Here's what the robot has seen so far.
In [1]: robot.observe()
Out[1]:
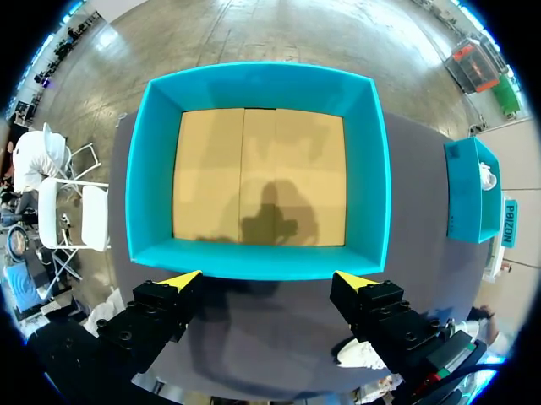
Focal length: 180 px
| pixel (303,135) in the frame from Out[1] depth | 13 inches |
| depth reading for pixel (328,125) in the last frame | 13 inches |
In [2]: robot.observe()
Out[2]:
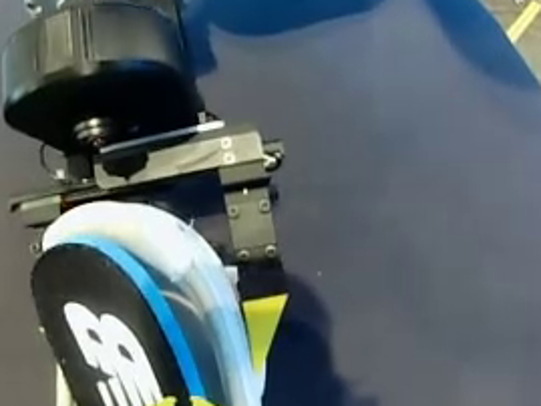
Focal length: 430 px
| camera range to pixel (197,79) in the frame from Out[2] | 12 inches |
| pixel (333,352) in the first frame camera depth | 14 inches |
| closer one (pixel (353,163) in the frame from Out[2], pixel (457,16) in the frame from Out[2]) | pixel (353,163) in the frame from Out[2] |
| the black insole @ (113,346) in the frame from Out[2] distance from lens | 4 inches |
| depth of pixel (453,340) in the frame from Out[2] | 9 inches |
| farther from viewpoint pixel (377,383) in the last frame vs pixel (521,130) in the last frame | pixel (521,130) in the last frame |
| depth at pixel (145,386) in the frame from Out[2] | 4 inches |
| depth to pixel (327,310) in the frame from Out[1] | 14 inches |
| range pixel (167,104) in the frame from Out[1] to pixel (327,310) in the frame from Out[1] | 22 inches |
